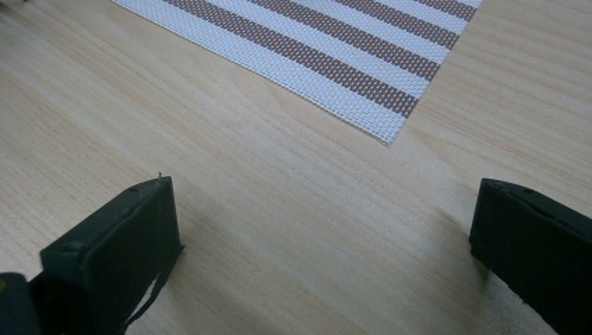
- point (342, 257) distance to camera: 10 cm
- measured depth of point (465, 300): 9 cm
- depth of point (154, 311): 9 cm
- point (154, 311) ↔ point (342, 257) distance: 6 cm
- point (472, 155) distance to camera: 11 cm
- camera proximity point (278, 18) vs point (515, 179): point (515, 179)
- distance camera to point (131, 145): 12 cm
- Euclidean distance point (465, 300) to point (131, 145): 13 cm
